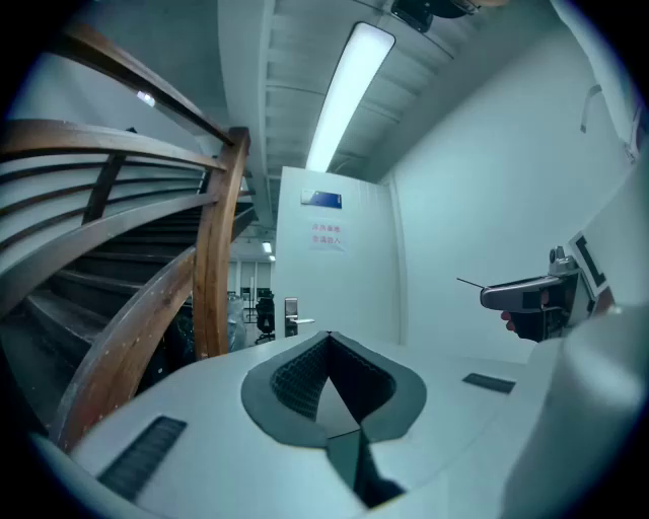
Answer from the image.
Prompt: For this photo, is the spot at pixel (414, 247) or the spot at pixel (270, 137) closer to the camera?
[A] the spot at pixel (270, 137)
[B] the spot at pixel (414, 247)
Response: [B]

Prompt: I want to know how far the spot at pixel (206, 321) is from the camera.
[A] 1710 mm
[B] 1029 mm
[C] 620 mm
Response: [C]

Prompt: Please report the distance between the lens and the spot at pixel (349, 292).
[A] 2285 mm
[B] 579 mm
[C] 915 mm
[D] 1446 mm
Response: [C]

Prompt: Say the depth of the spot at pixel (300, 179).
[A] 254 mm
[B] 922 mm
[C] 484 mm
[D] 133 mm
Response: [B]

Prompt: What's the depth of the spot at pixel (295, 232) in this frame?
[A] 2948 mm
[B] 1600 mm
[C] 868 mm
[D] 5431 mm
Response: [C]

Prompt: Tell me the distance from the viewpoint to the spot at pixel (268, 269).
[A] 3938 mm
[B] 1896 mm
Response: [A]

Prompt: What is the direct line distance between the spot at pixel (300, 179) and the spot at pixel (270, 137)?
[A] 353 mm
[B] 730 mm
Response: [B]

